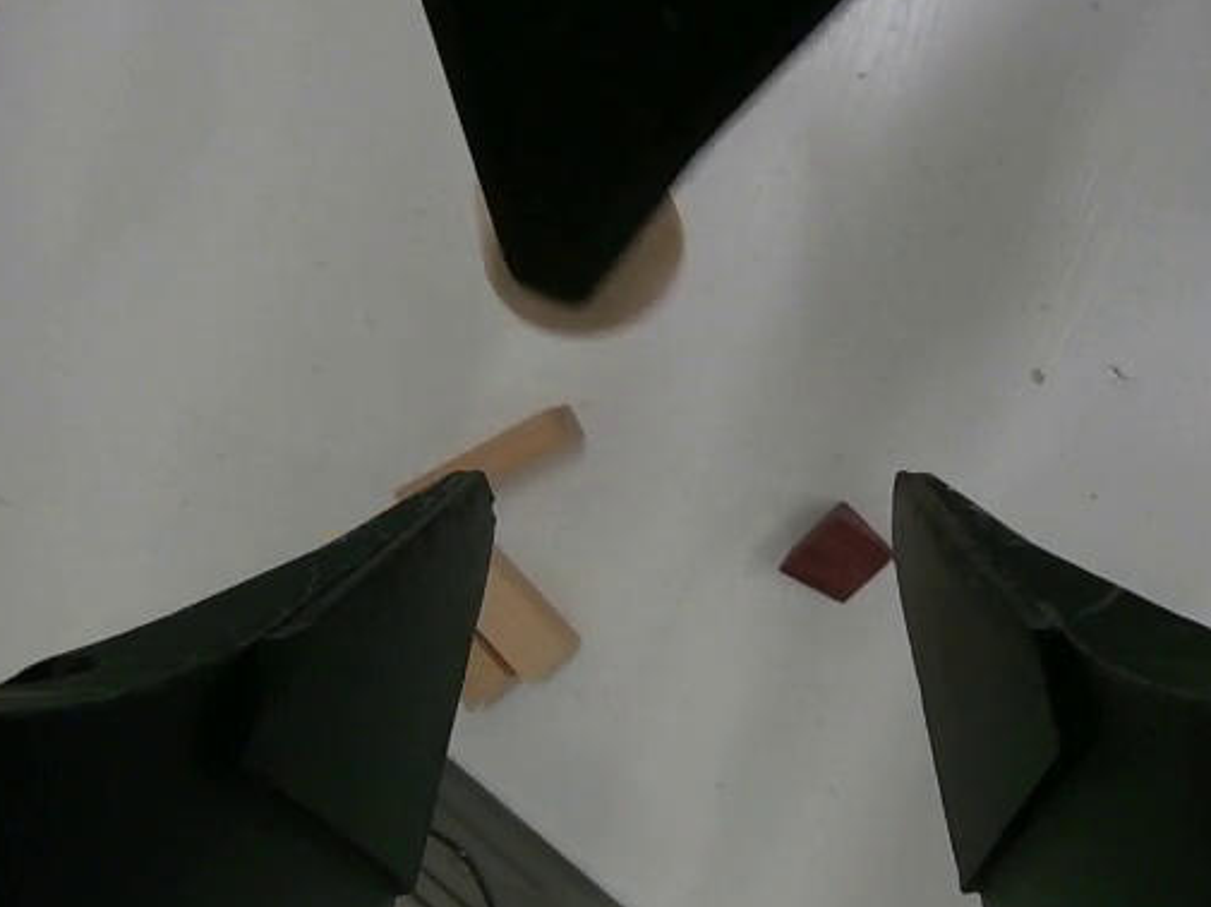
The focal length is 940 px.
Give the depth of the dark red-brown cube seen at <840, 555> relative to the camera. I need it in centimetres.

34 centimetres.

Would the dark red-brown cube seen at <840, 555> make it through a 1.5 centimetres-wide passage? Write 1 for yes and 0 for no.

0

